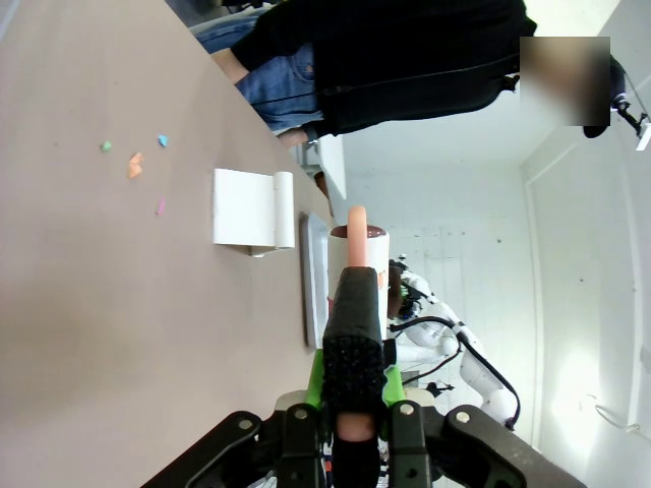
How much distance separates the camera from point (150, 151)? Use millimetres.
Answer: 333 millimetres
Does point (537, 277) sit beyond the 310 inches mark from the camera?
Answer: no
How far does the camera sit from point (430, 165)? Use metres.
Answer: 4.032 metres
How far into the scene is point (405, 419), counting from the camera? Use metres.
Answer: 0.097 metres
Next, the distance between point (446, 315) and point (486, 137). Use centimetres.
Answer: 280.2 centimetres
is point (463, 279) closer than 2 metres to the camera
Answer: no
